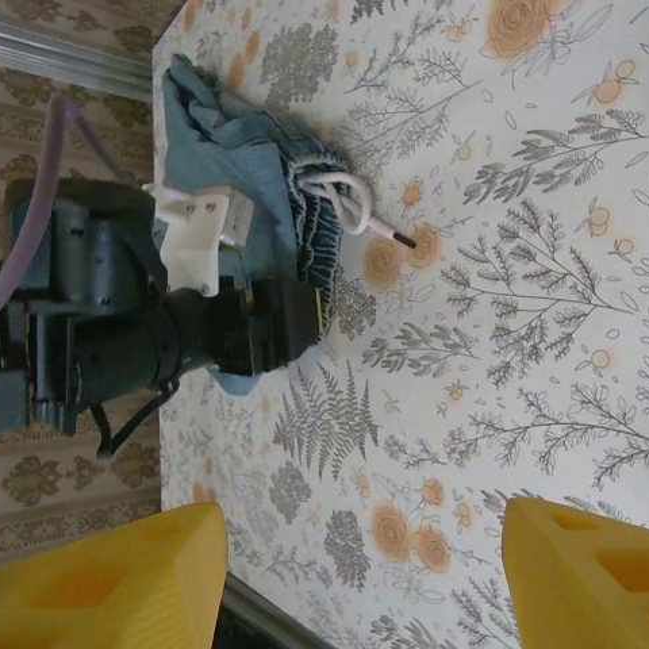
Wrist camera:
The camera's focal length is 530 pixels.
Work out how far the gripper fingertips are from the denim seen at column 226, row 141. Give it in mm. 440
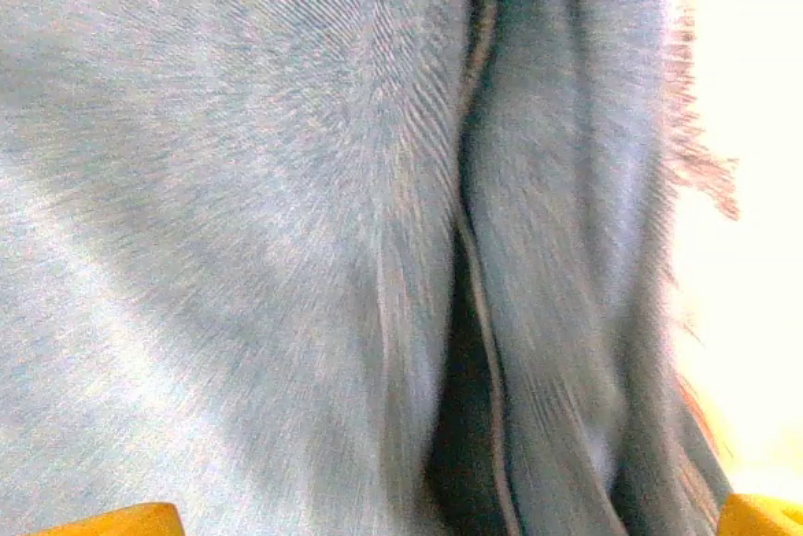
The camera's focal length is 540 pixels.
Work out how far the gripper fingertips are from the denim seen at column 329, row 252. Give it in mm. 87
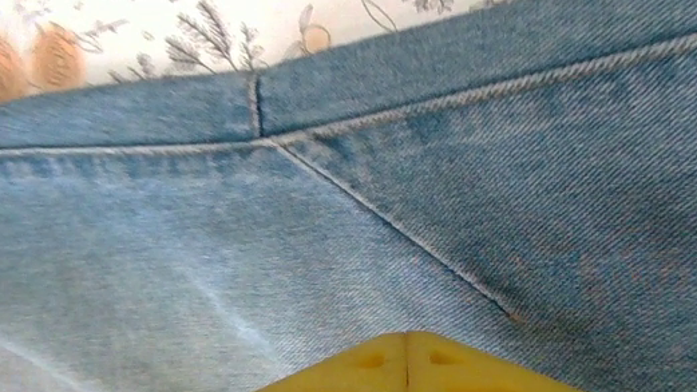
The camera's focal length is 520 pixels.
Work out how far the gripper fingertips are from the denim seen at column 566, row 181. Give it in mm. 63
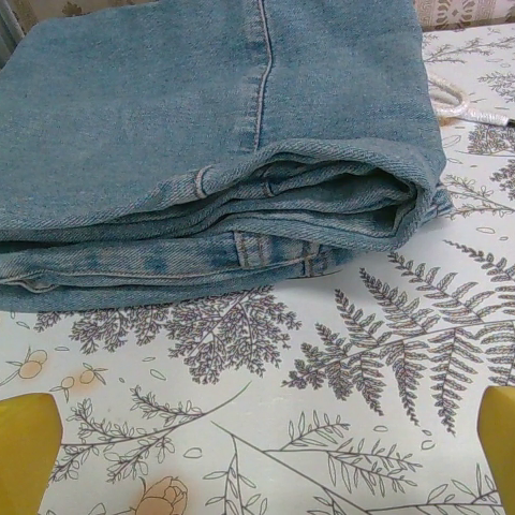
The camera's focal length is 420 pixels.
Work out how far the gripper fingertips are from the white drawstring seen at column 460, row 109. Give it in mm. 257
